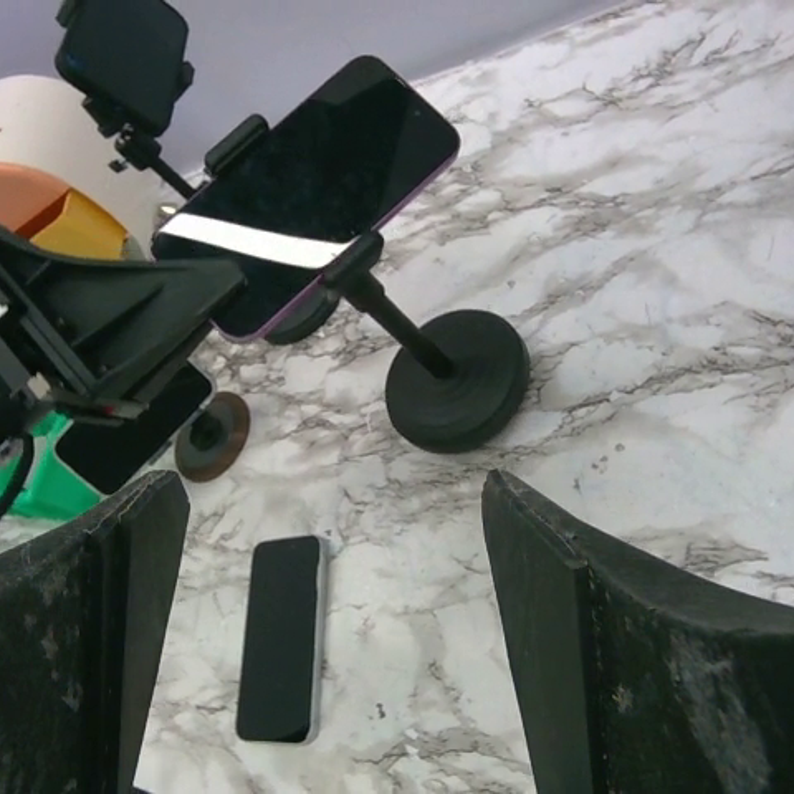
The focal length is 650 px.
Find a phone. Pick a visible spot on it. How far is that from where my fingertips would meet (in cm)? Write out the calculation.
Where the fingertips would meet: at (330, 487), depth ≈ 14.9 cm
Phone: at (353, 156), depth ≈ 30.0 cm
Ahead = object depth − fingertip depth = 30.0 − 14.9 = 15.1 cm
Right of the fingertips ≈ 0.5 cm
Down from the fingertips ≈ -13.3 cm
Straight-line distance = √(ahead² + right² + down²) = √(15.1² + 0.5² + (-13.3)²) = 20.1 cm
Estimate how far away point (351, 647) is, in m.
0.456
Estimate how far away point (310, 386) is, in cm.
59.1
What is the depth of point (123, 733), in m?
0.109
